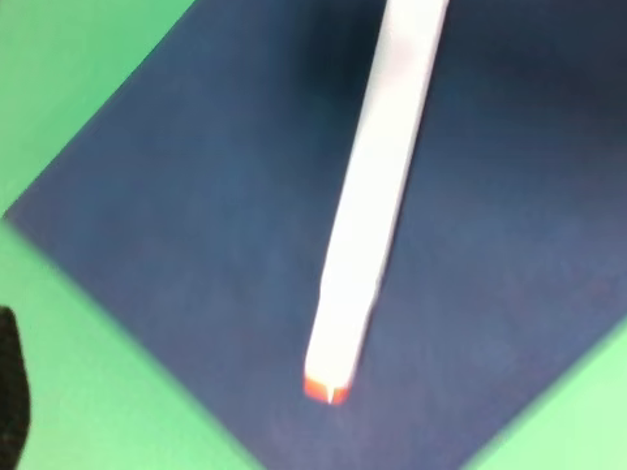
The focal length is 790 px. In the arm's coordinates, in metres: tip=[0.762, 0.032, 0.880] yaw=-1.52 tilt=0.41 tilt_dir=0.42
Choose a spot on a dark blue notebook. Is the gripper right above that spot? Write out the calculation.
Dark blue notebook: pixel (568, 177)
Where the gripper would land: (386, 248)
Error right in the picture ~ 0.055 m
Error up in the picture ~ 0.022 m
Picture right, in the arm's axes = (cos(yaw), sin(yaw)) = (cos(-1.52), sin(-1.52)) = (0.051, -0.999)
Picture up, in the arm's axes = (-sin(yaw), cos(yaw)) = (0.999, 0.051)
Move = error right * picture right + error up * picture up = 0.055 * (0.051, -0.999) + 0.022 * (0.999, 0.051) = (0.025, -0.054) m
New position = tip + move = (0.762, 0.032) + (0.025, -0.054) = (0.787, -0.022) m
Distance to move = sqrt(0.025**2 + (-0.054)**2) = 0.060 m
Lined up (within 0.02 m)? 0.060 >= 0.02, so no
